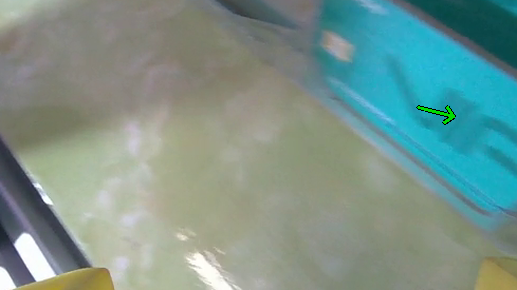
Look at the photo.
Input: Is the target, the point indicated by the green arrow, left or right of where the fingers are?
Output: right
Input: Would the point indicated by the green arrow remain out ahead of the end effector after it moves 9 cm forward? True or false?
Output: false
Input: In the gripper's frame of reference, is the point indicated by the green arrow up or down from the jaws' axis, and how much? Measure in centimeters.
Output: 2.3 up
